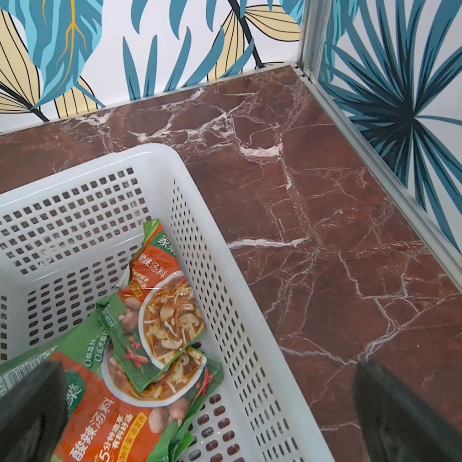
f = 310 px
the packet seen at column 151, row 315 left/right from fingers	6 centimetres to the left
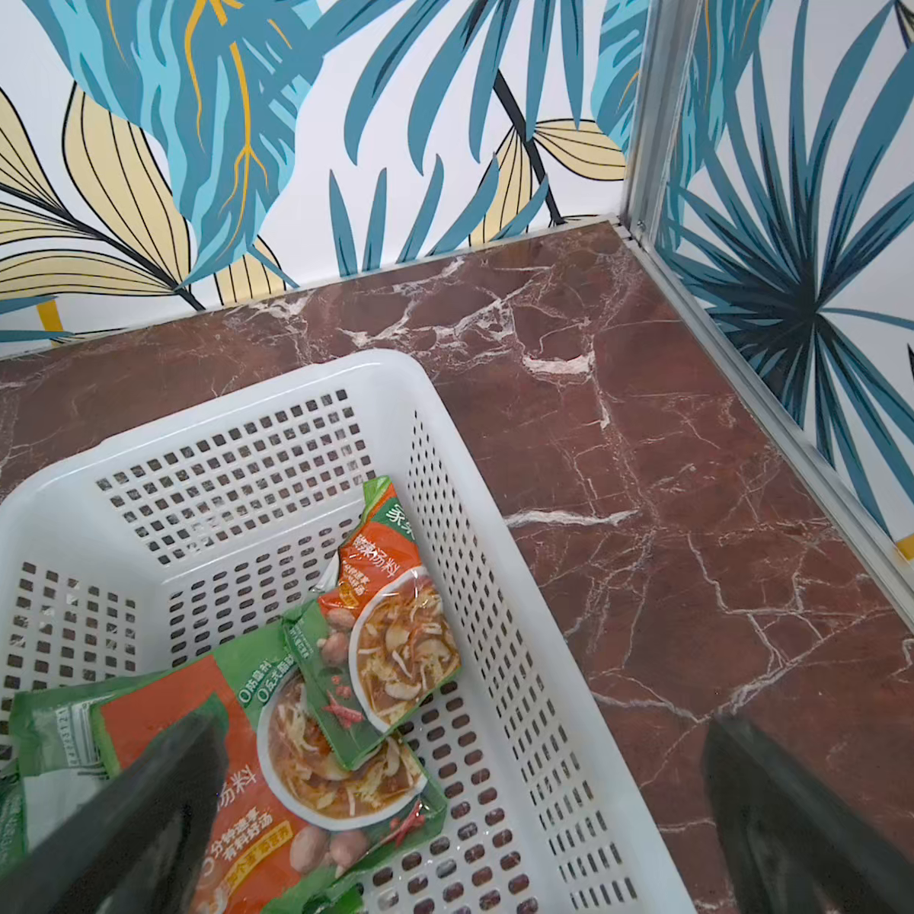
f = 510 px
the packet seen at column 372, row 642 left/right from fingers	6 centimetres to the left
